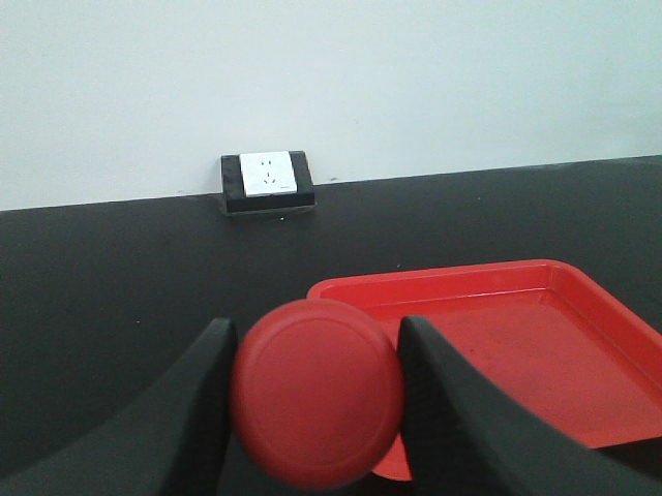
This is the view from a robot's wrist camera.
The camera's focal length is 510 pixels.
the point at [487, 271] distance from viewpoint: 61 centimeters
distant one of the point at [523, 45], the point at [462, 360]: the point at [523, 45]
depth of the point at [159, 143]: 84 centimeters
